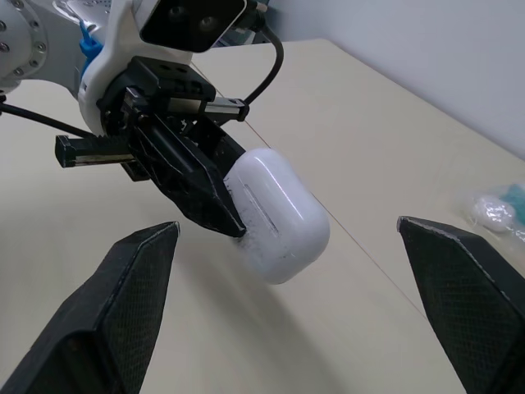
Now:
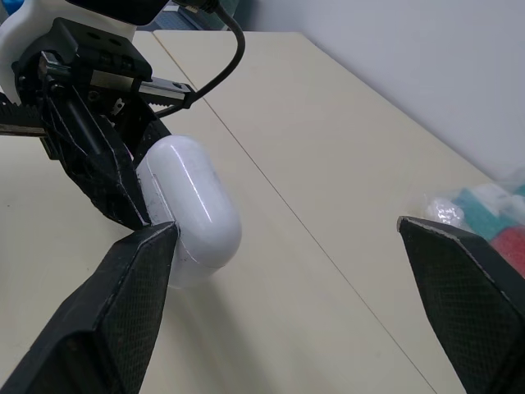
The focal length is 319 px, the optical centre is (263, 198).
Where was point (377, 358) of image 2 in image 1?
[436, 362]
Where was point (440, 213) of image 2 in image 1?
[488, 212]
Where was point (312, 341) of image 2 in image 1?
[368, 346]
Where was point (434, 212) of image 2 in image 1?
[482, 210]
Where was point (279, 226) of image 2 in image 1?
hidden
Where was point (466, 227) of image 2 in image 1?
[519, 225]
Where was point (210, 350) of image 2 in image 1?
[269, 356]
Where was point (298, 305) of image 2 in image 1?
[350, 310]
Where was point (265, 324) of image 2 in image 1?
[319, 329]
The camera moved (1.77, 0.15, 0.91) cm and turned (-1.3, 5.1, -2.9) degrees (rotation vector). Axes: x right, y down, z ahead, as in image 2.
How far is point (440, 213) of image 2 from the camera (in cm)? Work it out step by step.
Match in image 1: (488, 212)
Lens distortion: small
With the camera's turn undone = (488, 212) rotated by (1.3, -5.1, 2.9) degrees = (447, 214)
Disparity in x = 447 − 440 = 7 px, too small to triangulate
Estimated depth ≈ 42.1 cm
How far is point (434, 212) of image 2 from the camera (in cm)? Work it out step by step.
Match in image 1: (482, 210)
Lens distortion: small
With the camera's turn undone = (482, 210) rotated by (1.3, -5.1, 2.9) degrees = (442, 212)
Disparity in x = 442 − 434 = 8 px, too small to triangulate
Estimated depth ≈ 42.6 cm
